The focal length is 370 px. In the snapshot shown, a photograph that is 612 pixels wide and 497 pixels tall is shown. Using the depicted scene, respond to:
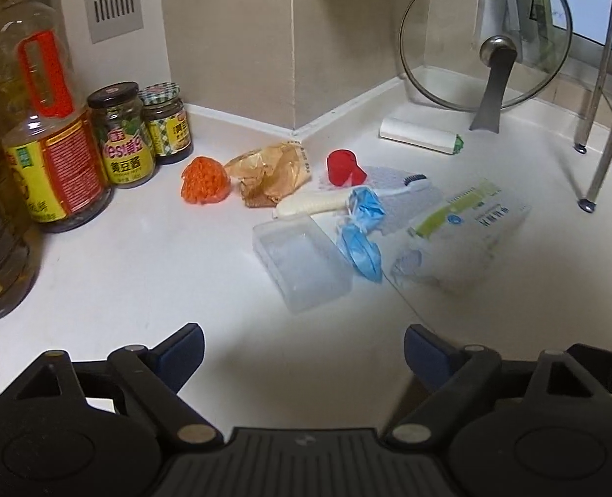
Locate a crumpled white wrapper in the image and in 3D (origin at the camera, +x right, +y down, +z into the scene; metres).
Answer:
(423, 263), at (0.095, 0.012, 0.287)

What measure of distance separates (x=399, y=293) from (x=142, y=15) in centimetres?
46.2

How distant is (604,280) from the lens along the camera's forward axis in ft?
0.994

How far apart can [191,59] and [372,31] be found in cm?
25.4

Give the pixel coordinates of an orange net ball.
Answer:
(205, 180)

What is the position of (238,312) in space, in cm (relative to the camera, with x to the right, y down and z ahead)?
(-5.4, 5.1, 28.6)

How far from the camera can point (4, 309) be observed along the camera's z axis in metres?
0.261

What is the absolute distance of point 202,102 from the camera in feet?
1.502

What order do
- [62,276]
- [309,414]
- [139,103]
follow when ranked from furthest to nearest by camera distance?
[139,103] → [62,276] → [309,414]

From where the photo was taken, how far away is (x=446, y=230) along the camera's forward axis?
32.3 centimetres

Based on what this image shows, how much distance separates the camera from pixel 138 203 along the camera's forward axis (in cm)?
39.7

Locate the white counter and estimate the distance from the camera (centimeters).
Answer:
(117,273), 31.5 centimeters

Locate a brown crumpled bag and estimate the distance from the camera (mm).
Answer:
(273, 170), 353 mm

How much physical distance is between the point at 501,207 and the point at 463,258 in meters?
0.115

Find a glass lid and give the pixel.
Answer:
[487,37]

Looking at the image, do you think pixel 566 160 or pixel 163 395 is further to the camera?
pixel 566 160

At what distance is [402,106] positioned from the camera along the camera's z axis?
614 millimetres

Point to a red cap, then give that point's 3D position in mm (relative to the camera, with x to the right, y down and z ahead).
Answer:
(344,168), at (41, -85, 382)

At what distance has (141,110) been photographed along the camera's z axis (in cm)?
38.2

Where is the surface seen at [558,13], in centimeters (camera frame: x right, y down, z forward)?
(57.5, -52.8, 54.7)

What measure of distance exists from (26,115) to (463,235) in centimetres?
44.5

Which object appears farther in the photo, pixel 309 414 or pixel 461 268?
pixel 461 268

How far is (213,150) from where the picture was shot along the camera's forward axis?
47.5cm
